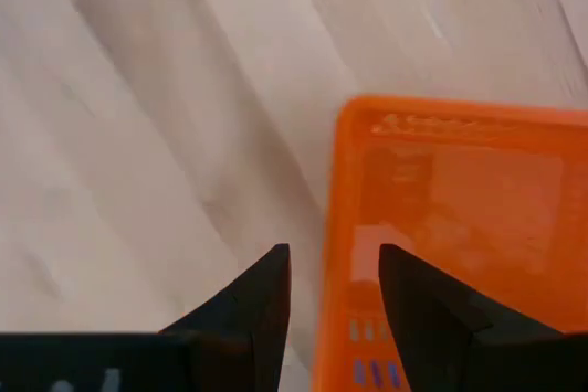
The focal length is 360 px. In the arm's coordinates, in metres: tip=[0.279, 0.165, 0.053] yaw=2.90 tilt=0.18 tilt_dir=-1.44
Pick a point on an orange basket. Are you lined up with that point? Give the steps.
Orange basket: at (485, 226)
Where the gripper would land: (340, 213)
Gap right in the picture ≈ 0.069 m
Gap up in the picture ≈ -0.007 m
Picture right, in the arm's axes = (cos(yaw), sin(yaw)) = (cos(2.90), sin(2.90)) = (-0.971, 0.239)
Picture up, in the arm's axes = (-sin(yaw), cos(yaw)) = (-0.239, -0.971)
Move = gap right × picture right + gap up × picture up = 0.069 × (-0.971, 0.239) + (-0.007) × (-0.239, -0.971) = (-0.065, 0.023) m
New position = tip + move = (0.279, 0.165) + (-0.065, 0.023) = (0.214, 0.188) m
Distance to move = √((-0.065)² + 0.023²) = 0.069 m
Lined up (within 0.02 m)? 0.069 ≥ 0.02, so no
